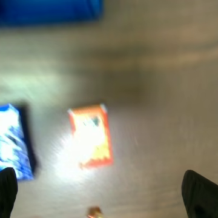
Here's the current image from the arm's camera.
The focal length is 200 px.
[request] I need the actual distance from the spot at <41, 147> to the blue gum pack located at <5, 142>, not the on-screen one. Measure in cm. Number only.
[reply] 4
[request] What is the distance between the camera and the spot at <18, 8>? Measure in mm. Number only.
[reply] 177
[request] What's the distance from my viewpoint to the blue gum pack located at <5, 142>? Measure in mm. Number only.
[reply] 174
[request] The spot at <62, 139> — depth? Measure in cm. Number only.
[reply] 21
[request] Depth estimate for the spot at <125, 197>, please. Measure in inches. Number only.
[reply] 9
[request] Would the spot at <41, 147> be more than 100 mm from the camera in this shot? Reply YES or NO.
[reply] YES
